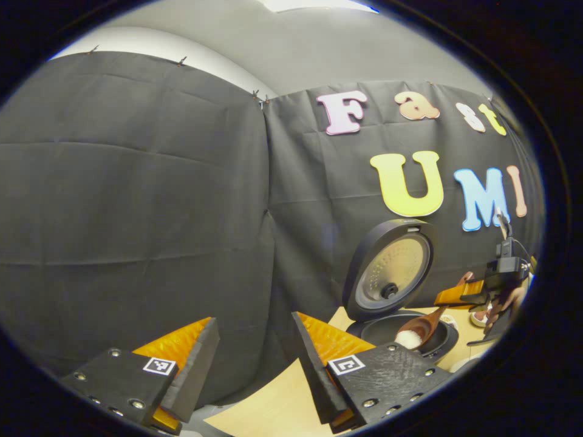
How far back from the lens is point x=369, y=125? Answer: Around 84.0 cm.
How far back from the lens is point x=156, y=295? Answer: Around 45.2 cm.
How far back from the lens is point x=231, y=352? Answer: Around 64.9 cm.
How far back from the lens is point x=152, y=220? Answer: Around 48.2 cm.
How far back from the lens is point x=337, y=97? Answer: Around 90.2 cm.
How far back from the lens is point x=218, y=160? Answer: Around 74.7 cm.
